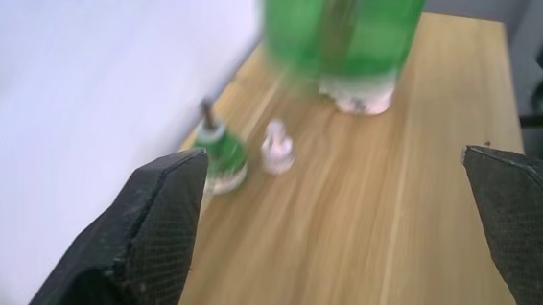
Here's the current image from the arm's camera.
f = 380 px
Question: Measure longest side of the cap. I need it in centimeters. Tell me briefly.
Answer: It's 4.4 centimeters long.

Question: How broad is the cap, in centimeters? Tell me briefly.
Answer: That'd be about 2.5 centimeters.

